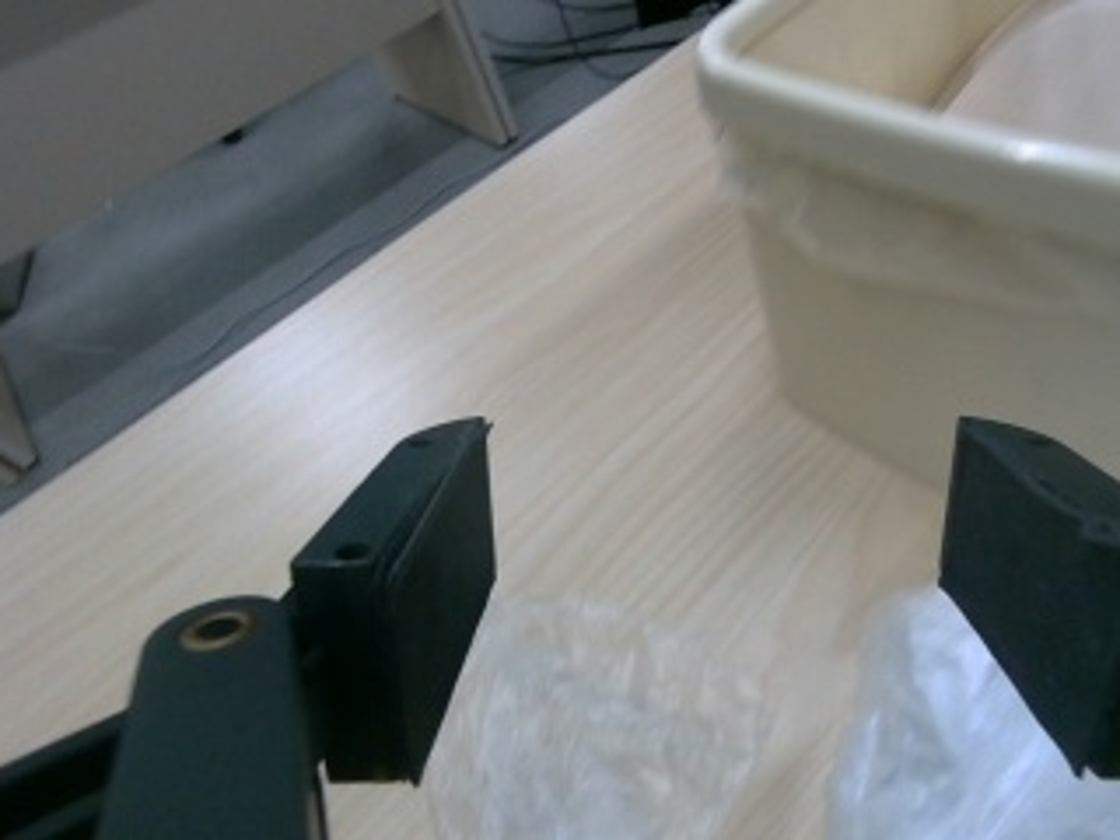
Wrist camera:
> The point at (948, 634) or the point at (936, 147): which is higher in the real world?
the point at (936, 147)
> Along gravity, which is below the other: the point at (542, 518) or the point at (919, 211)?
the point at (542, 518)
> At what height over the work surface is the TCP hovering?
6.3 in
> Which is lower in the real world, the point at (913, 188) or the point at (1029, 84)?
the point at (1029, 84)
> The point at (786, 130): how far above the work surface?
5.6 in
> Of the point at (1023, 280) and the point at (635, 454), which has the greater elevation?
the point at (1023, 280)
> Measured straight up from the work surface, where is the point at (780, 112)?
5.7 in
